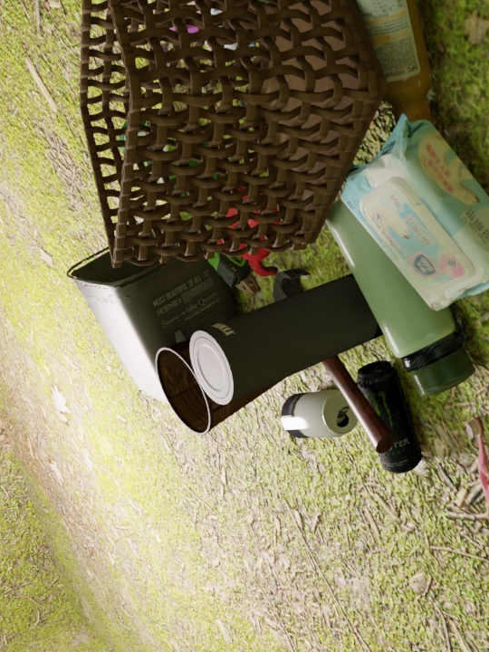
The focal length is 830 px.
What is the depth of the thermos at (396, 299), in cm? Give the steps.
Opposite edges: (338, 199), (438, 392)
Physical span parallel to the image plane ≈ 23.4 cm
Apparent span = √((438 - 338)² + (392 - 199)²) = 217 px
Depth = focal length × physical span / apparent span = 830 × 23.4 / 217 = 89.5 cm
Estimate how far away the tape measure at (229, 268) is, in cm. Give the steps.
Opposite edges: (215, 253), (241, 282)
Physical span parallel to the image plane ≈ 5.5 cm
Apparent span = √((241 - 215)² + (282 - 253)²) = 39 px
Depth = focal length × physical span / apparent span = 830 × 5.5 / 39 = 117.1 cm
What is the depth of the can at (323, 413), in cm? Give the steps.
Opposite edges: (280, 420), (351, 410)
Physical span parallel to the image plane ≈ 9.9 cm
Apparent span = √((351 - 280)² + (420 - 410)²) = 72 px
Depth = focal length × physical span / apparent span = 830 × 9.9 / 72 = 114.1 cm
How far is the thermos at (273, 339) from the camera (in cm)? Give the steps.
Opposite edges: (196, 376), (371, 311)
Physical span parallel to the image plane ≈ 20.9 cm
Apparent span = √((371 - 196)² + (376 - 311)²) = 187 px
Depth = focal length × physical span / apparent span = 830 × 20.9 / 187 = 92.8 cm
